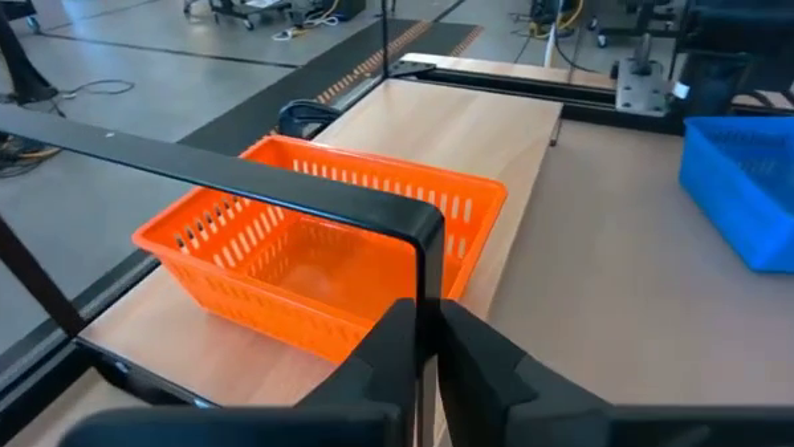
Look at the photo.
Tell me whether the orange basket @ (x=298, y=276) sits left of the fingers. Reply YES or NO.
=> YES
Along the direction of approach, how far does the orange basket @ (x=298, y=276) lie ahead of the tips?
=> 15.7 centimeters
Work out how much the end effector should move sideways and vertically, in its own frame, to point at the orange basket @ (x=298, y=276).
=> left by 6.8 centimeters; down by 6.0 centimeters
